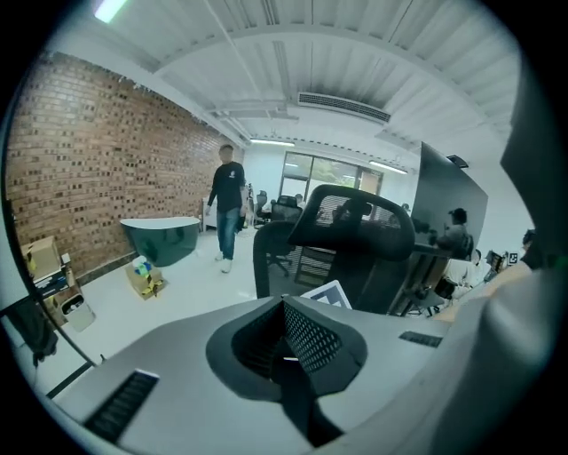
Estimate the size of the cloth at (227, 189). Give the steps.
Physical size: about 68.6 cm
Edge pixels: (222, 212), (234, 161)
Apparent size = sqrt((234 - 222)^2 + (212 - 161)^2) = 52 px
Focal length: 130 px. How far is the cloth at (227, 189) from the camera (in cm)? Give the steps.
Depth = focal length * physical size / apparent size = 130 * 68.6 / 52 = 171.5 cm
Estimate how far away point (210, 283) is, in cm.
145.1
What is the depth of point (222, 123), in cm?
253.5
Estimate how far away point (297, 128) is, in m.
2.896
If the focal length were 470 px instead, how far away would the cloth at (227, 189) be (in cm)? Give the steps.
Depth = focal length * physical size / apparent size = 470 * 68.6 / 52 = 620.0 cm
